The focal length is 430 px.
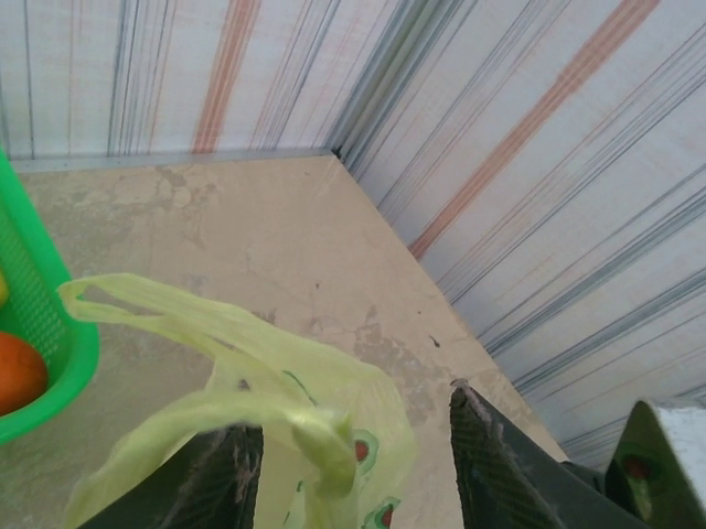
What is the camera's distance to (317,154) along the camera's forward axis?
823mm

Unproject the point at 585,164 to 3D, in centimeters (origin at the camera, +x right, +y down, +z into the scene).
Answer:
(32.7, -13.4, 58.9)

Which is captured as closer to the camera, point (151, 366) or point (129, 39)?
point (151, 366)

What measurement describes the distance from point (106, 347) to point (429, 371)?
0.400 m

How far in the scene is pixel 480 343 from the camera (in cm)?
68.9

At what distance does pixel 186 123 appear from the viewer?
62.7cm

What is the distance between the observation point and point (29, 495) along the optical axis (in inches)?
12.78

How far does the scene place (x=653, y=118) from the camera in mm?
527

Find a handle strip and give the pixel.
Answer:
(266, 402)

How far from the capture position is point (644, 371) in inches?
23.13

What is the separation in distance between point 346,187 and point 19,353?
56.4cm

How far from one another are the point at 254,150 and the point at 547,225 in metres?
0.493

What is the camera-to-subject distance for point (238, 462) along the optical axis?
8.5 cm

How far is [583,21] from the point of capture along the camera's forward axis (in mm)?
558

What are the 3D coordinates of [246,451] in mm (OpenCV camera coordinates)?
(-21, 40, 89)

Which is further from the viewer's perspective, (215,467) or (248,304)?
(248,304)

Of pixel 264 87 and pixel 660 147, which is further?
pixel 264 87

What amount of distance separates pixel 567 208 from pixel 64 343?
624 mm
